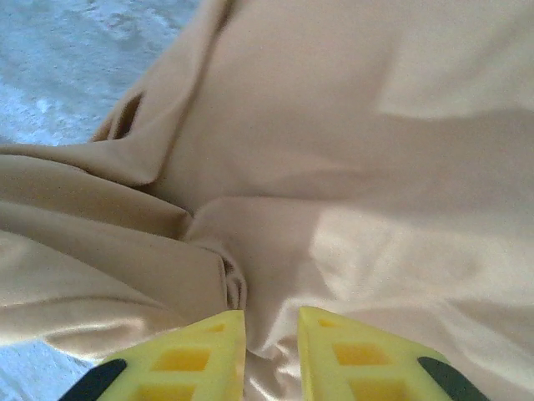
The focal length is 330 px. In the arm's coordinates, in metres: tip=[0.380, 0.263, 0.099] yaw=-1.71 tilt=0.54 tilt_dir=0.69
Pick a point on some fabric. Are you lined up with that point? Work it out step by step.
Fabric: pixel (329, 154)
Where the gripper would land: (327, 264)
Gap right in the picture ≈ 0.001 m
Gap up in the picture ≈ 0.051 m
Picture right, in the arm's axes = (cos(yaw), sin(yaw)) = (cos(-1.71), sin(-1.71)) = (-0.139, -0.990)
Picture up, in the arm's axes = (-sin(yaw), cos(yaw)) = (0.990, -0.139)
Move = gap right * picture right + gap up * picture up = 0.001 * (-0.139, -0.990) + 0.051 * (0.990, -0.139) = (0.050, -0.008) m
New position = tip + move = (0.380, 0.263) + (0.050, -0.008) = (0.430, 0.255) m
Distance to move = sqrt(0.050^2 + (-0.008)^2) = 0.051 m
Lined up (within 0.02 m)? 0.051 >= 0.02, so no
